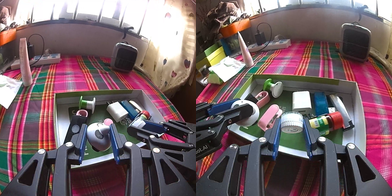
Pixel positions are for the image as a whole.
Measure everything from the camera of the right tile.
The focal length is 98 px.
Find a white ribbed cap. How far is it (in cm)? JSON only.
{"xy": [291, 122], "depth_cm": 10.4}
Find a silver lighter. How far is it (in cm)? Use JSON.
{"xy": [340, 107], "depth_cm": 15.8}
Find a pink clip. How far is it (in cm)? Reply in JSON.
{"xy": [268, 116], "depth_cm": 15.3}
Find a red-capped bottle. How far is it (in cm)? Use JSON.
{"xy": [326, 121], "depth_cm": 12.5}
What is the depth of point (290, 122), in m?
0.104
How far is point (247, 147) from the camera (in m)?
0.071
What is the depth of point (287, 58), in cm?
32.5
